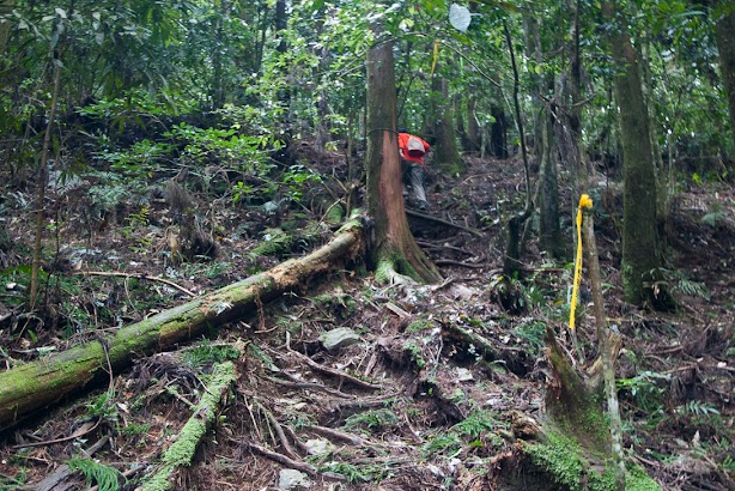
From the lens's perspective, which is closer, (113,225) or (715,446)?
(715,446)

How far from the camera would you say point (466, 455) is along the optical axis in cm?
487

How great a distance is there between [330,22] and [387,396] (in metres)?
4.47

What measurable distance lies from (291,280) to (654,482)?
4433mm

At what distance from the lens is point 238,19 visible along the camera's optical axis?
42.8 feet

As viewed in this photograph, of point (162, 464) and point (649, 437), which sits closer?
point (162, 464)

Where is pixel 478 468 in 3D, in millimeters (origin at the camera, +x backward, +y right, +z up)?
(-4643, 741, -1495)

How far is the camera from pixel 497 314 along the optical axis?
751 cm

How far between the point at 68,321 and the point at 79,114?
5973mm

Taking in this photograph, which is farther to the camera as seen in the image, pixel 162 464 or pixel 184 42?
pixel 184 42

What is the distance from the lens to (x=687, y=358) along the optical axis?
22.9ft

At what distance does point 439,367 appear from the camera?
6138mm

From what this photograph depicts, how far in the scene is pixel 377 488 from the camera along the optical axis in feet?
15.0

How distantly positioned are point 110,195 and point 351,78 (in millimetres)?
4846

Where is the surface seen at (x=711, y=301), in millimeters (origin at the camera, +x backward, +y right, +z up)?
(-9310, 4616, -748)

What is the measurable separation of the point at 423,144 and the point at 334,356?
17.9ft

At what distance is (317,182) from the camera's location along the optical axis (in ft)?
36.3

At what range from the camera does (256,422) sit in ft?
17.2

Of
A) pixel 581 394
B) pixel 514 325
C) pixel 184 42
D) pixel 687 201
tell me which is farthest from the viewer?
pixel 687 201

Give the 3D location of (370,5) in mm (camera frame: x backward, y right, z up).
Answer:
(-5806, 25, 1987)

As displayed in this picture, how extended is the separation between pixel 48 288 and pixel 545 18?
5.80 meters

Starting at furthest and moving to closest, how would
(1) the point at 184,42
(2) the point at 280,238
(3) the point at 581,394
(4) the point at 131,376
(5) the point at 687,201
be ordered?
(5) the point at 687,201 > (1) the point at 184,42 > (2) the point at 280,238 > (4) the point at 131,376 > (3) the point at 581,394

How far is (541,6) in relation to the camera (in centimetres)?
688
